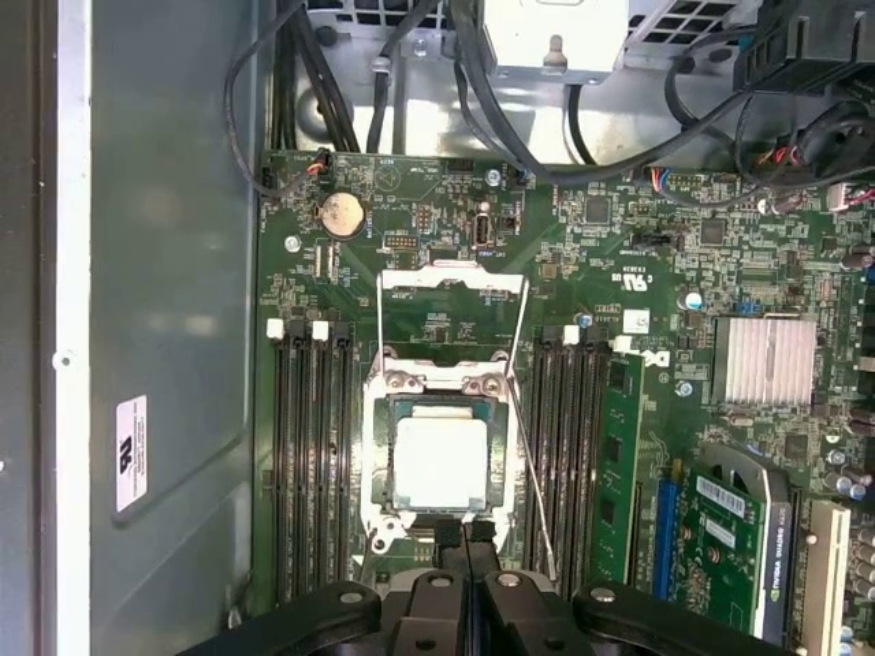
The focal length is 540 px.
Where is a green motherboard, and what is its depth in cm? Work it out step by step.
Position in the image: (606, 294)
Edge pixels: (256, 381), (856, 403)
Size in the image = √((856 - 256)² + (403 - 381)²) = 600 px
True size ≈ 30.2 cm
Depth = focal length · true size / size in the image = 540 · 30.2 / 600 = 27.2 cm
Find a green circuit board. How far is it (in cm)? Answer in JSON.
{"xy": [611, 258], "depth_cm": 26.6}
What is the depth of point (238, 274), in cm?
24.0
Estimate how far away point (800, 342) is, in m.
0.26
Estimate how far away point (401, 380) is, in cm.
25.9
